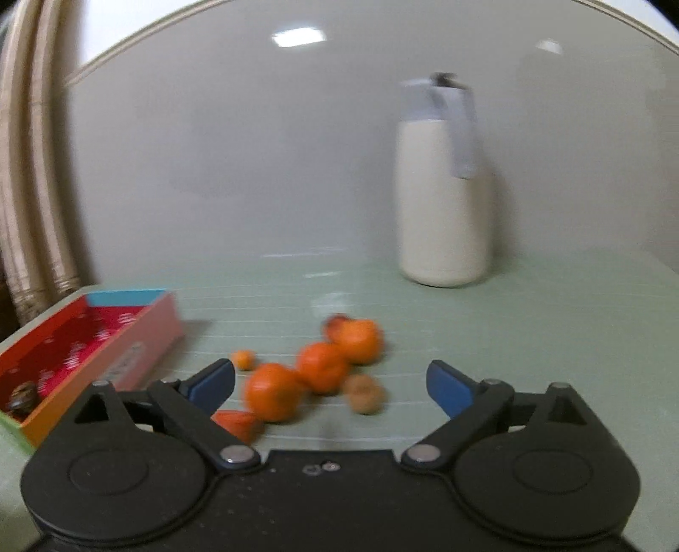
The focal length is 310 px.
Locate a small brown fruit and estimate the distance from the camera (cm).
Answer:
[364,392], 20.6 cm

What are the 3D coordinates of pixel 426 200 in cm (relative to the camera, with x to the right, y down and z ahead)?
(11.5, -10.4, 35.6)

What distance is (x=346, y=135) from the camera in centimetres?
45.7

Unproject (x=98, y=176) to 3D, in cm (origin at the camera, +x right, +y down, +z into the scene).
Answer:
(-53.5, -25.4, 54.6)

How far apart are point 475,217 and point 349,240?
225 mm

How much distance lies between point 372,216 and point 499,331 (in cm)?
28.8

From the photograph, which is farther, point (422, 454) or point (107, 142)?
point (107, 142)

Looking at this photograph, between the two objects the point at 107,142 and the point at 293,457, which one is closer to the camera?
the point at 293,457

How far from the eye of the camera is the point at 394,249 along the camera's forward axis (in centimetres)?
51.3

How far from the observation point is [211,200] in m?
0.530

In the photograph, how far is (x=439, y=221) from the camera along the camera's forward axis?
35.7cm

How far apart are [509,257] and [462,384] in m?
0.450

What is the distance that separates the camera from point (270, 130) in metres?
0.470

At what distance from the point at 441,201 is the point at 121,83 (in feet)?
2.248

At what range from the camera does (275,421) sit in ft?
0.665

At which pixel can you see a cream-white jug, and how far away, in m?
(444, 204), 0.347 m

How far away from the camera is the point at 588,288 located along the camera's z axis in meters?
0.328

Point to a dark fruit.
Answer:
(23, 396)

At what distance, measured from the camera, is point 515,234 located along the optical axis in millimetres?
465

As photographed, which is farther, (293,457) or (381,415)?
(381,415)
